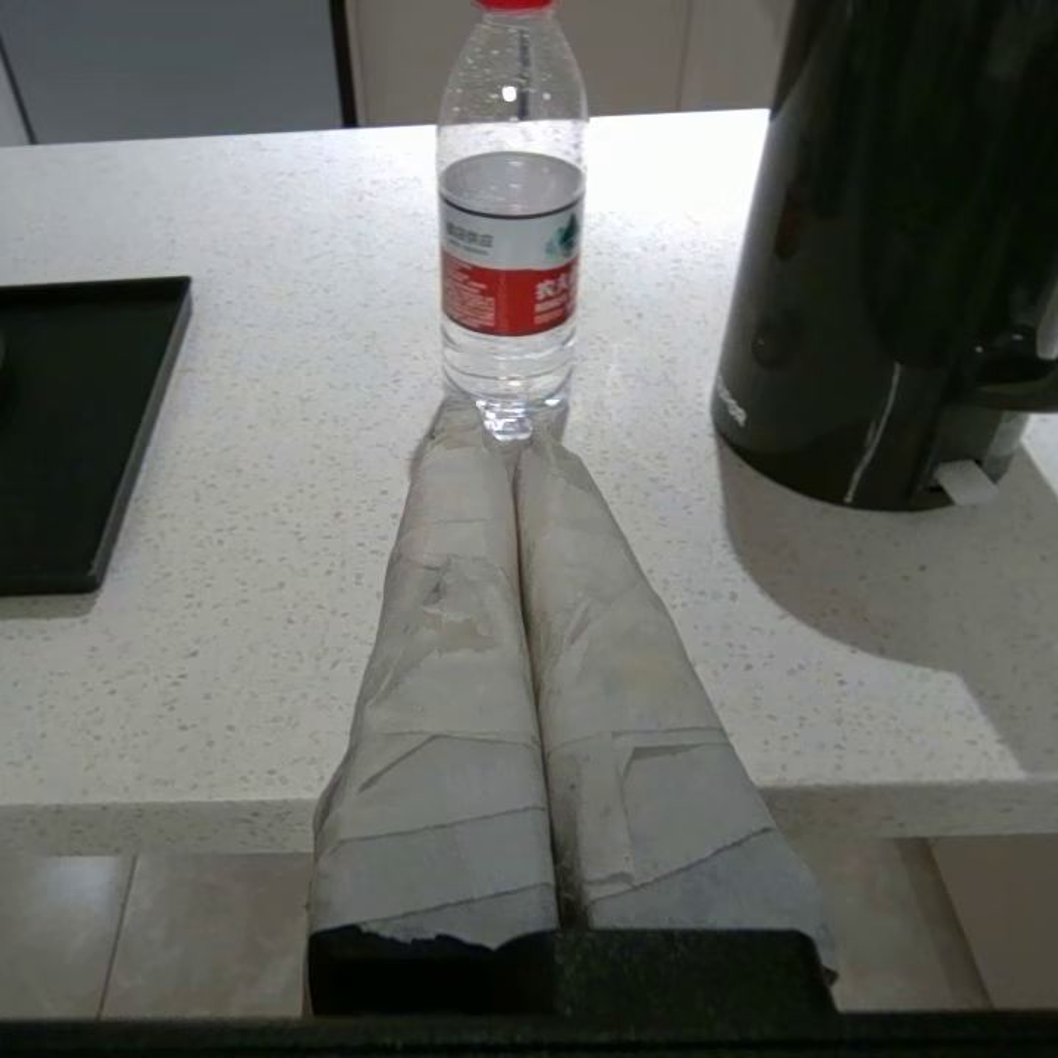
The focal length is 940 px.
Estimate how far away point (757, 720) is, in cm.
33.7
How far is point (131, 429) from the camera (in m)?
0.47
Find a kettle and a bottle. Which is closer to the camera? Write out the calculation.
Kettle: at (1020, 144), depth ~ 29.3 cm
Bottle: at (512, 122), depth ~ 35.6 cm
Compare the depths: 29.3 < 35.6
Closer: kettle
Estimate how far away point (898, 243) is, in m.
0.33
